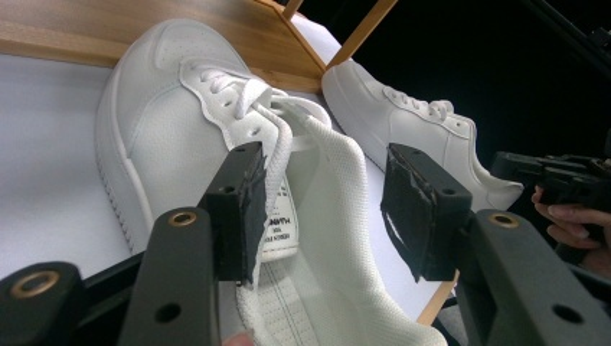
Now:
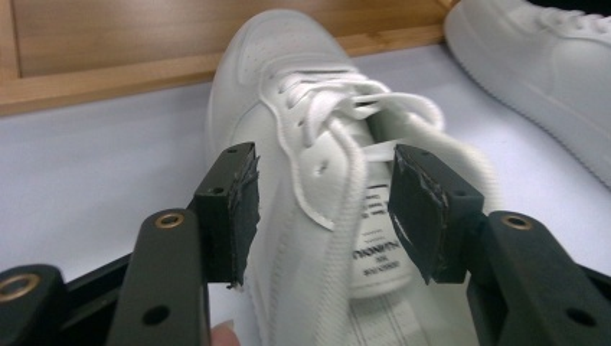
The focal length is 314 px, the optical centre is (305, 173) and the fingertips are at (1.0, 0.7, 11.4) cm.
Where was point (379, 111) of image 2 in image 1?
[285, 112]
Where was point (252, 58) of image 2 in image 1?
[170, 51]
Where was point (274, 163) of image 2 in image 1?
[196, 134]
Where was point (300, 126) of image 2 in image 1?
[227, 106]
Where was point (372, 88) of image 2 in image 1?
[279, 93]
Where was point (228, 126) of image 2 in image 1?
[141, 102]
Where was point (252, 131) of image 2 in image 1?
[171, 109]
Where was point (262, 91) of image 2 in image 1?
[183, 78]
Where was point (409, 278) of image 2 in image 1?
[295, 250]
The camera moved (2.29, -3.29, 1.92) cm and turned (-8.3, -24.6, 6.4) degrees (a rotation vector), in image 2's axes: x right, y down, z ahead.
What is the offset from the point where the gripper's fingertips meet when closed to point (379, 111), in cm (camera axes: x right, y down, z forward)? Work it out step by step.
Match in image 1: (285, 112)
Lens distortion: small
With the camera's turn undone = (285, 112) rotated by (8.3, 24.6, -6.4) degrees = (417, 52)
Shift in y = 52 - 111 = -59 px
Pixels from centre = 52 - 173 = -121 px
Depth = (focal length · move down - pixels from centre · move ahead) / shift = (314 · (-3.29) - (-121) · 1.92) / (-59) = (-1033.06 - (-232.32)) / (-59) = -800.74 / (-59) = 13.6 cm
Right of the camera = (x - centre x) · depth / focal length = (379 - 305) · 13.6 / 314 = 3.2 cm
Down from the camera = (y - centre y) · depth / focal length = (111 - 173) · 13.6 / 314 = -2.7 cm
Offset = (right, down, depth) - fingertips = (3.2, -2.7, 13.6) - (1.0, 0.7, 11.4) = (2.2, -3.4, 2.2) cm
Between the fingers? no
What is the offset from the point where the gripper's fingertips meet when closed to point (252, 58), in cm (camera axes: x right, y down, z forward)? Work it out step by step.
Match in image 1: (170, 51)
Lens distortion: small
With the camera's turn undone = (170, 51) rotated by (8.3, 24.6, -6.4) degrees = (294, 18)
Shift in x = 294 - 252 = 42 px
Pixels from centre = 294 - 305 = -11 px
Depth = (focal length · move right - pixels from centre · move ahead) / shift = (314 · 2.29 - (-11) · 1.92) / 42 = (719.06 - (-21.12)) / 42 = 740.18 / 42 = 17.6 cm
Right of the camera = (x - centre x) · depth / focal length = (252 - 305) · 17.6 / 314 = -3.0 cm
Down from the camera = (y - centre y) · depth / focal length = (58 - 173) · 17.6 / 314 = -6.4 cm
Offset = (right, down, depth) - fingertips = (-3.0, -6.4, 17.6) - (1.0, 0.7, 11.4) = (-4.0, -7.1, 6.2) cm
Between the fingers? no
